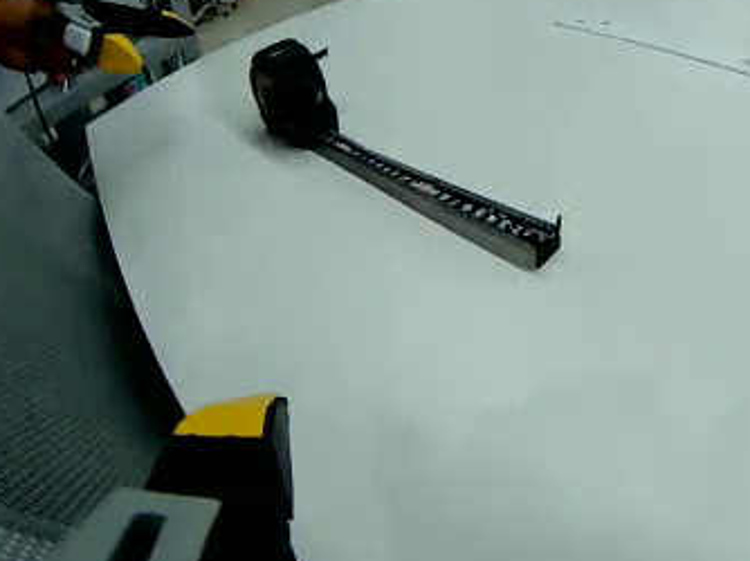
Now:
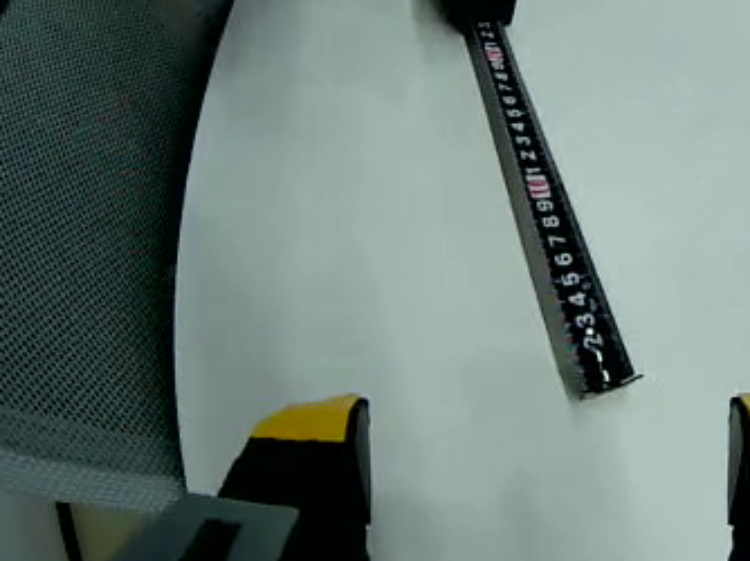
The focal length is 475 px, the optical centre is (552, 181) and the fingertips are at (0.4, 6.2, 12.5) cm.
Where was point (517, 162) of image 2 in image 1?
[411, 191]
